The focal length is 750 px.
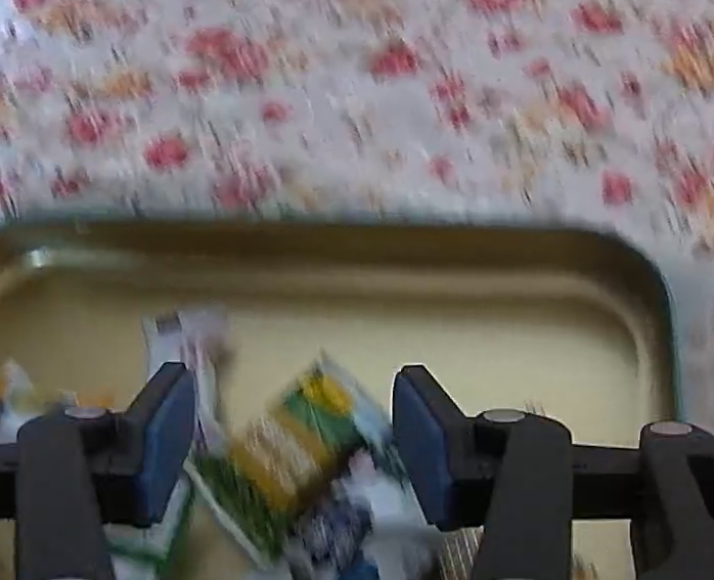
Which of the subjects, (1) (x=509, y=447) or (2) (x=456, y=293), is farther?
(2) (x=456, y=293)

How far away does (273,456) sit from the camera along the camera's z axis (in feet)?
0.806

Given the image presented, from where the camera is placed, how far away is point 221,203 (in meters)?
0.318

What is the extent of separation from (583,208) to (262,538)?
0.561 ft

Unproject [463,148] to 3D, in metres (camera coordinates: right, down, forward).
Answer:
(0.046, -0.059, 0.319)

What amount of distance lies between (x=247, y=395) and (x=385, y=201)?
9.5cm

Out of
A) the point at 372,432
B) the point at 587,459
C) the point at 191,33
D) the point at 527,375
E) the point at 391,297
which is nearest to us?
the point at 587,459

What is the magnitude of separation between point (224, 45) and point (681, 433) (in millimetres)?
354

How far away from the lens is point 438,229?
284 millimetres

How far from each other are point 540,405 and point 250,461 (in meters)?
0.102

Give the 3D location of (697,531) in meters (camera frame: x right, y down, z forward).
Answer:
(0.033, 0.024, 0.067)

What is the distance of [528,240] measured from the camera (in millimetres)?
278

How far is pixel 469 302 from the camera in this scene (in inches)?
11.46

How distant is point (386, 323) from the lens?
29.3cm

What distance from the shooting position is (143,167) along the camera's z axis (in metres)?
0.338

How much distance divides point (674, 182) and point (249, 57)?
0.724ft

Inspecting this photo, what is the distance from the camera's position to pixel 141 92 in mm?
378

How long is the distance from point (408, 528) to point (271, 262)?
140 mm

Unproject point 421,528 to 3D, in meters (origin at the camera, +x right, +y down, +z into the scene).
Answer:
(0.018, 0.066, 0.205)

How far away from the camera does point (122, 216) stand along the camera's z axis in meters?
0.313

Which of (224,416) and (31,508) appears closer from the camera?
(31,508)

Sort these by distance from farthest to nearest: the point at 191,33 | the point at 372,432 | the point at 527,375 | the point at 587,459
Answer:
1. the point at 191,33
2. the point at 527,375
3. the point at 372,432
4. the point at 587,459

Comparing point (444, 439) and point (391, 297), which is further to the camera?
point (391, 297)
